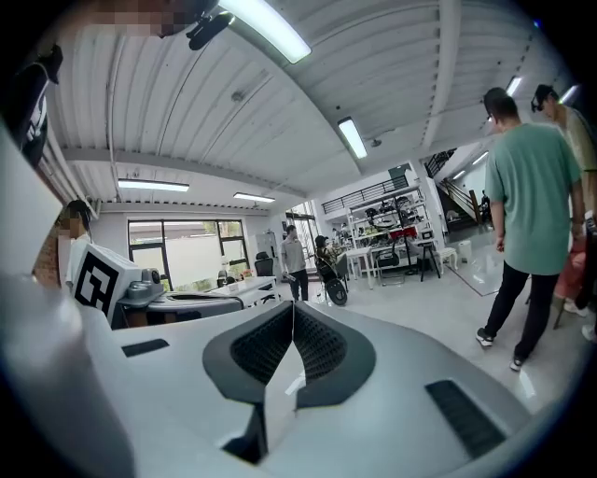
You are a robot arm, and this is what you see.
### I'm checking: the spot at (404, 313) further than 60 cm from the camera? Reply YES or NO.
YES

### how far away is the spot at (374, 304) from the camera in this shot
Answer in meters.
1.895 m

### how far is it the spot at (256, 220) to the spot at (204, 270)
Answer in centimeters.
249.1 cm

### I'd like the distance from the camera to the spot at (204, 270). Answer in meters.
3.769 m

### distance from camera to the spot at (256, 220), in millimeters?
5202 mm

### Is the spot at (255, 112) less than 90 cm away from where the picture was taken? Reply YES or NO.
NO

